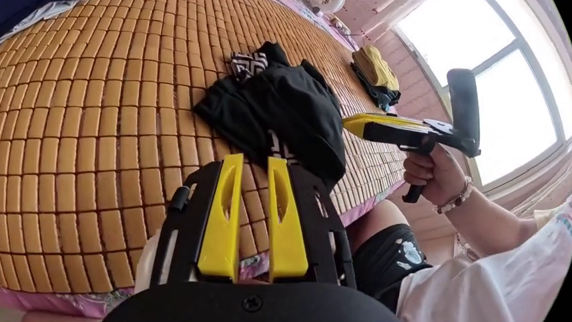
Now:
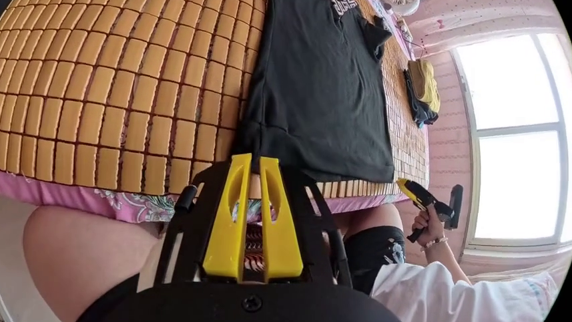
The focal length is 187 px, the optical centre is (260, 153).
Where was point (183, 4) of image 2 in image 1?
[87, 84]
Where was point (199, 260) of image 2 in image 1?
on the gripper
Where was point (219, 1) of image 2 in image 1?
[124, 68]
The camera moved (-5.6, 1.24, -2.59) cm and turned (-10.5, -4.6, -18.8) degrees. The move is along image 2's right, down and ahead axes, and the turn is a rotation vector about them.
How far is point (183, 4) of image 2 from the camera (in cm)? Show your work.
Same point in image 1: (87, 84)
Lens distortion: too large to triangulate
Depth by eye ≈ 17.3 cm
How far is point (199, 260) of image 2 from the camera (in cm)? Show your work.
Same point in image 1: it moves with the camera, so can't triangulate
Depth by eye ≈ 6.1 cm
